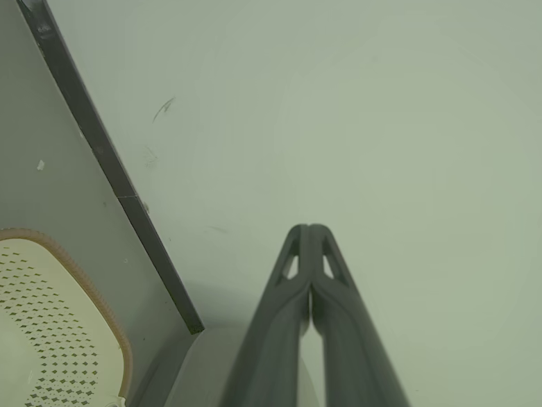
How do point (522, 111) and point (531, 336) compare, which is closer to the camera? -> Point (522, 111).
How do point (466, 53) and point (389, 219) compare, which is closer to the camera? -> Point (466, 53).
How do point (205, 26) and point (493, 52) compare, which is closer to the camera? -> Point (493, 52).
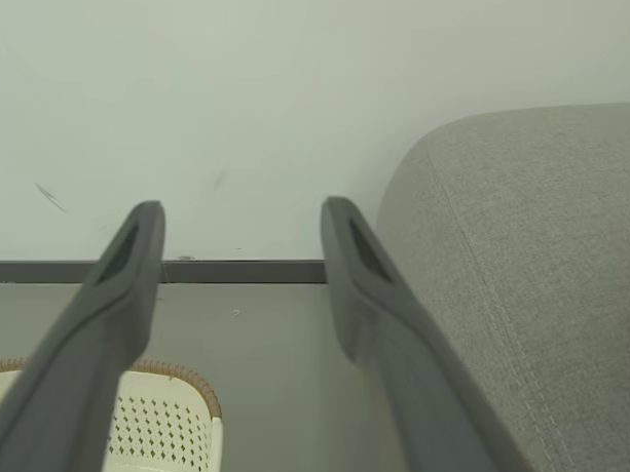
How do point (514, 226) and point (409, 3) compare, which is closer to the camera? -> Point (514, 226).
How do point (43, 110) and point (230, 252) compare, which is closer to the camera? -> Point (43, 110).
